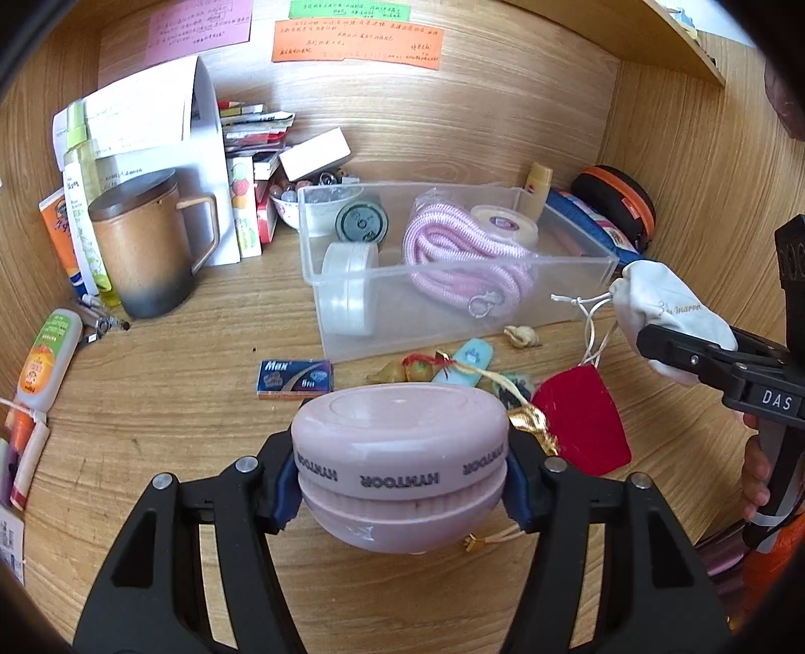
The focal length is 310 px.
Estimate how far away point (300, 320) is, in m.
0.234
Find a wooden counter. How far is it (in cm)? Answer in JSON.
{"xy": [176, 403], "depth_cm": 16.1}
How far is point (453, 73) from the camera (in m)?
0.297
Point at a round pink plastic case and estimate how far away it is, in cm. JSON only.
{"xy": [400, 453], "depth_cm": 5.7}
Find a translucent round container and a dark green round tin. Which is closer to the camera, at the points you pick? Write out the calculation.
Translucent round container: at (350, 287), depth ≈ 16.4 cm
Dark green round tin: at (363, 219), depth ≈ 22.3 cm
Compare the depths: 16.4 < 22.3
Closer: translucent round container
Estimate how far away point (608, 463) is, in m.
0.145
